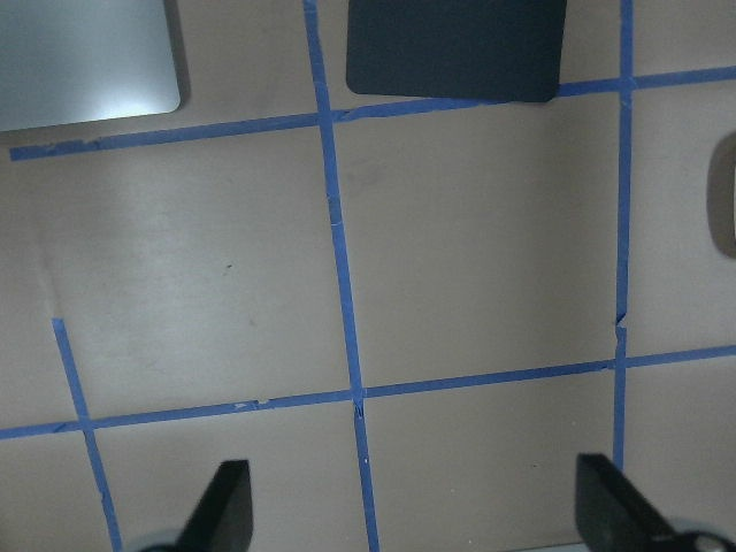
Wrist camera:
Query: what depth is the spot at pixel x=687, y=297 at
1: 0.673m 2: 0.976m 3: 0.465m 4: 1.415m
Result: 3: 0.465m
Query: Is the distance from the camera to the spot at pixel x=171, y=480 greater than the distance to the spot at pixel x=303, y=137?
1: No 2: Yes
Result: 2: Yes
Query: Looking at this photo, what's the depth of the spot at pixel x=669, y=491?
1: 0.783m 2: 0.513m 3: 0.336m
Result: 2: 0.513m
Query: Does the spot at pixel x=282, y=311 sit beyond the 0.8m mark from the camera?
1: No 2: Yes
Result: 1: No
Query: the depth at the spot at pixel x=500, y=437?
1: 0.493m 2: 0.728m
Result: 1: 0.493m
Query: Distance of the spot at pixel x=282, y=311 relative to the spot at pixel x=500, y=437?
1: 0.117m 2: 0.231m
Result: 2: 0.231m
Query: Could you estimate how far the spot at pixel x=419, y=18 is from the camera?
1: 0.402m 2: 0.198m 3: 0.282m 4: 0.139m
Result: 1: 0.402m
